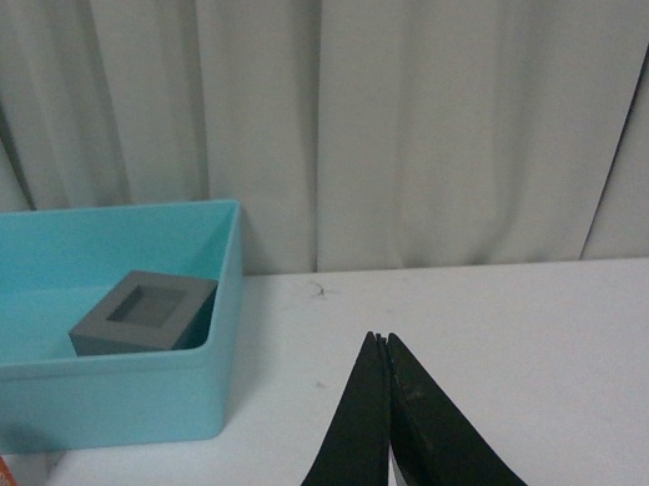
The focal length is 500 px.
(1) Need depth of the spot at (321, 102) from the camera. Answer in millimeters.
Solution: 473
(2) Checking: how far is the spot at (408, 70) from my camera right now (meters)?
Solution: 0.464
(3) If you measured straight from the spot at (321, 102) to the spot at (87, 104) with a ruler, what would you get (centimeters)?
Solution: 22.4
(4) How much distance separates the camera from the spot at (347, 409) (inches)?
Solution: 3.0
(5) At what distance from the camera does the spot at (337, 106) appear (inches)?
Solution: 18.6
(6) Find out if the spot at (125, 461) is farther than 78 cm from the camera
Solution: no
